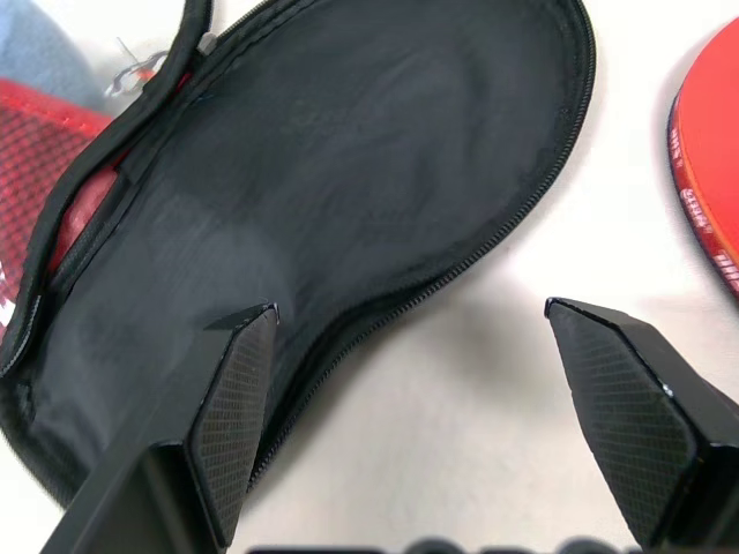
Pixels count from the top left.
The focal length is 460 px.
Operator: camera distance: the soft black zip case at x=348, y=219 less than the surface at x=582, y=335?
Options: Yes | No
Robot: No
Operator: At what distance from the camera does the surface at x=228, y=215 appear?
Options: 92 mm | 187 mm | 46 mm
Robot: 187 mm
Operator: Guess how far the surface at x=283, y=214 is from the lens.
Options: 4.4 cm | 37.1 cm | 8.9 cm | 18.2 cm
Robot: 18.2 cm
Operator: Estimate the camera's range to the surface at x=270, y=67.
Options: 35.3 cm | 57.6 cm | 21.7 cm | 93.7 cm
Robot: 21.7 cm
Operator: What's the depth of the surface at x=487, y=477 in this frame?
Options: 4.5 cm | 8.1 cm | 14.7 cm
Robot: 14.7 cm
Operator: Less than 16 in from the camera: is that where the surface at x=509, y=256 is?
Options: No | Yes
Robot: Yes
